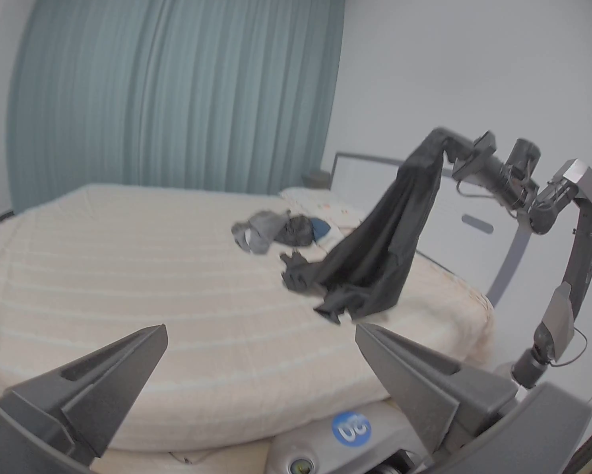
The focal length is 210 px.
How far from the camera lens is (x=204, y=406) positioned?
0.247m

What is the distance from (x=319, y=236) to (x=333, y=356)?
0.524m

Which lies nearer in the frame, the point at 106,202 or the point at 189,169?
the point at 106,202

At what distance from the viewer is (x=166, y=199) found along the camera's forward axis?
105.7 centimetres

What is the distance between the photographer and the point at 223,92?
4.607ft

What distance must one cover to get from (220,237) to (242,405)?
23.29 inches

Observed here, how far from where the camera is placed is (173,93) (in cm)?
124.9

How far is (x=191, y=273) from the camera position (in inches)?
20.19

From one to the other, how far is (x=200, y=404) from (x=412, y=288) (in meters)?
0.726

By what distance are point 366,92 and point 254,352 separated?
5.786ft

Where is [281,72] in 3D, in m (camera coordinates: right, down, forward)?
(-0.076, -1.446, 1.506)

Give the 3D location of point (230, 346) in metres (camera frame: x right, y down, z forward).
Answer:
(-0.119, 0.210, 0.350)

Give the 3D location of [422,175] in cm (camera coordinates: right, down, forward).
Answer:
(22.4, -10.3, 32.9)

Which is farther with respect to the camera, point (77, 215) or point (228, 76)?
point (228, 76)

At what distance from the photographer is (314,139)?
1914 mm

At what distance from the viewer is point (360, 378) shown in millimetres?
364

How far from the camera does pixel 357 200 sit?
57.22 inches

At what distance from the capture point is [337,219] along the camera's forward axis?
1166 mm

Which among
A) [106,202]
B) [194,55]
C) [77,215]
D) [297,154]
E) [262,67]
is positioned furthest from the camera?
[297,154]

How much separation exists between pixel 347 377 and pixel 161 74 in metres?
2.109

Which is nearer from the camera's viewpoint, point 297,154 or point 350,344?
point 350,344

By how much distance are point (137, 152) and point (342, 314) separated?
186.9cm

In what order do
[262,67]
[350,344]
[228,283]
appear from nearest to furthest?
[350,344] < [228,283] < [262,67]
